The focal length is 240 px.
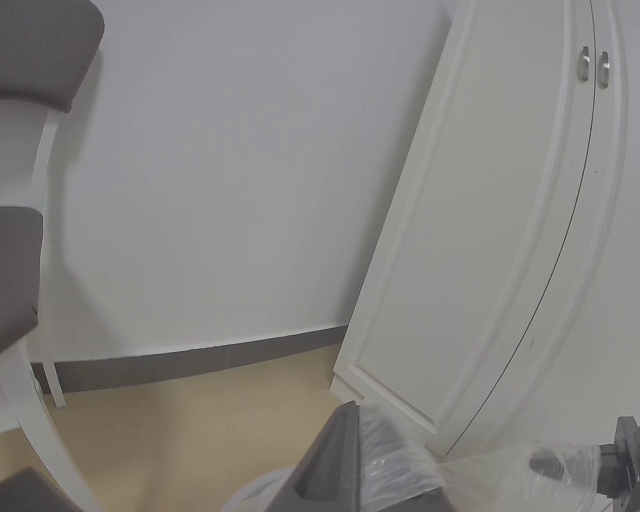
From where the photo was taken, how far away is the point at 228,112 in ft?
1.563

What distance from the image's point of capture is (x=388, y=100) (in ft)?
2.369

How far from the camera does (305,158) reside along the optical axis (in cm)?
63.4

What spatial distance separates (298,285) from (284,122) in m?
0.468

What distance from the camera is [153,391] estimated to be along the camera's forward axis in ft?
1.645

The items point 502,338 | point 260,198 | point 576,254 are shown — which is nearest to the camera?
point 576,254

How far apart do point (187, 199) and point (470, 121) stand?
64.7cm

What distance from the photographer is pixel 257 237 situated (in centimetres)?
62.7

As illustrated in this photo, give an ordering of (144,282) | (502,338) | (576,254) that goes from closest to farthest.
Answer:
1. (576,254)
2. (502,338)
3. (144,282)

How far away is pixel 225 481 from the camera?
0.341 meters

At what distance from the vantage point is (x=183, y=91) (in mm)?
405

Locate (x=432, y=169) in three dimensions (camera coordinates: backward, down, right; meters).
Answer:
(-0.511, -0.209, 0.256)

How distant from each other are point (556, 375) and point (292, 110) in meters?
0.814

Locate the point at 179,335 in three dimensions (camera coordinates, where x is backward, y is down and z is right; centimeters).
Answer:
(-56.1, 19.2, -36.9)

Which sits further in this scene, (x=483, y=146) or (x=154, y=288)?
(x=154, y=288)

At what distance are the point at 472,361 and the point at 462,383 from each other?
0.179 ft

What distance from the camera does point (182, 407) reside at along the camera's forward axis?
0.491 m

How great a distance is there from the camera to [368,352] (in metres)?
0.597

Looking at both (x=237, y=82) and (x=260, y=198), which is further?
(x=260, y=198)

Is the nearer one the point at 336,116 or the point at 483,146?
the point at 483,146

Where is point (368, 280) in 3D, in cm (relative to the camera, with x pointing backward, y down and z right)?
(-61.6, 6.4, 12.5)

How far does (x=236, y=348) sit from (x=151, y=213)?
442 mm

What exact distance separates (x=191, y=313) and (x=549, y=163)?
86.2cm
